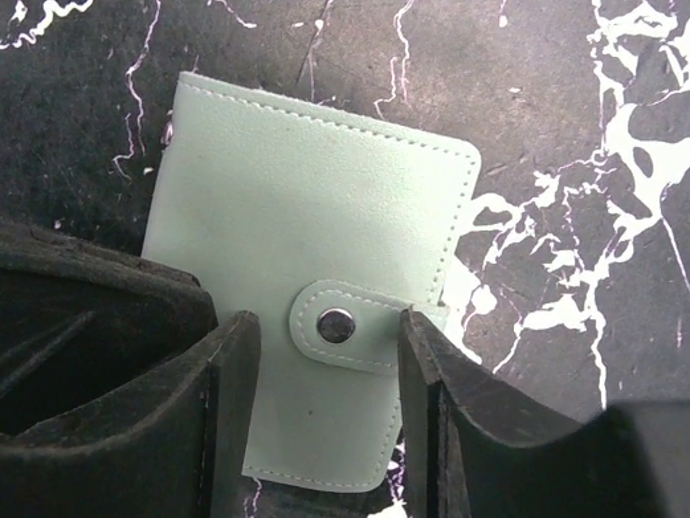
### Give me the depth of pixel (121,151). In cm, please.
15.3

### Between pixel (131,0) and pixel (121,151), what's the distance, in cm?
3.8

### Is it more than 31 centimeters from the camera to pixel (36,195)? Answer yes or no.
No

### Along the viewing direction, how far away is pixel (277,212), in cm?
14.6

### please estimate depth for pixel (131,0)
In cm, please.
14.3

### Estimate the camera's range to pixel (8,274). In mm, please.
101

